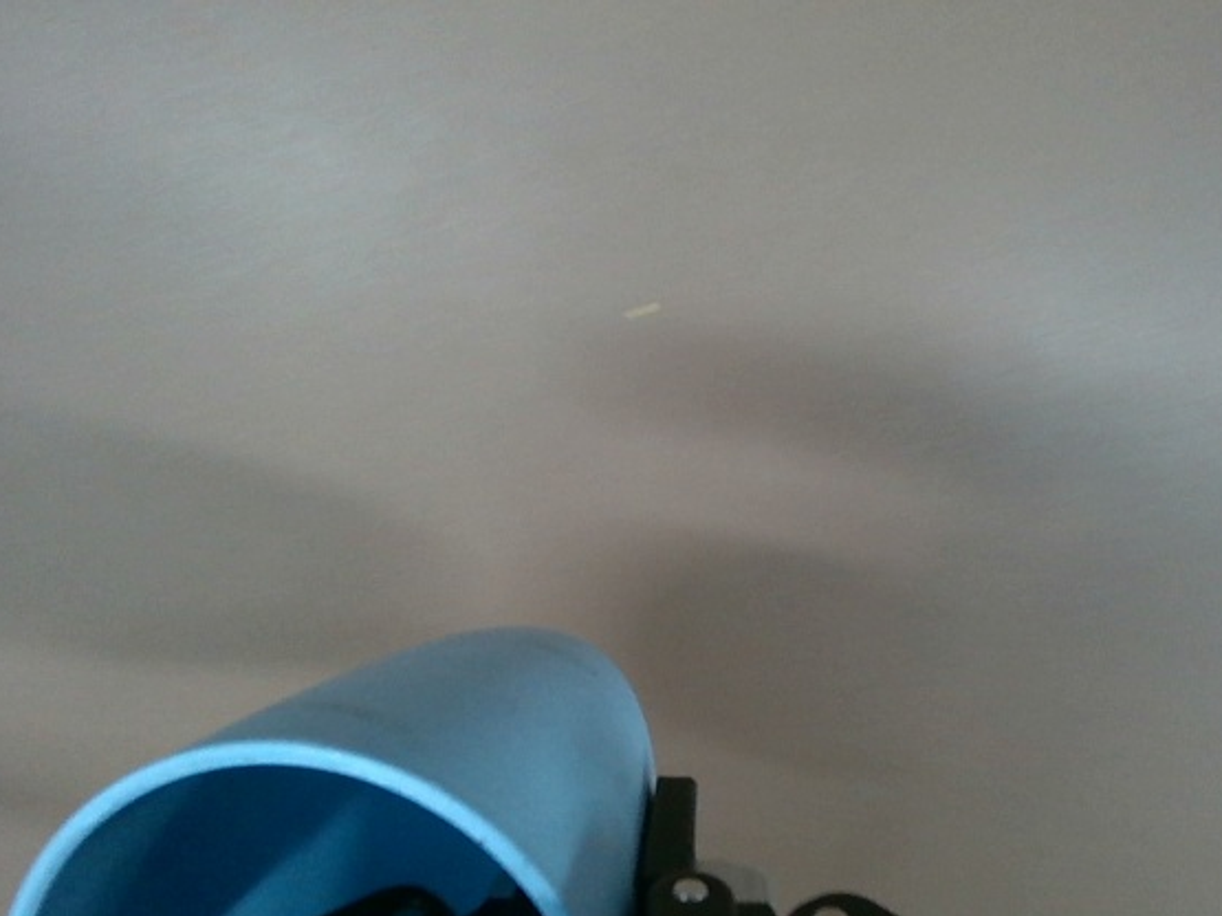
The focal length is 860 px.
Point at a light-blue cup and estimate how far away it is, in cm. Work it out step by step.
Position in the image: (467, 765)
Edges: (51, 843), (639, 843)
Apparent span = 639 - 51 = 588 px
Real span: about 7.5 cm
Distance = focal length * real span / apparent span = 860 * 7.5 / 588 = 11.0 cm
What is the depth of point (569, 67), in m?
0.25
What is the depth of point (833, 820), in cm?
32.3
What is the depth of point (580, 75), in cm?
24.9
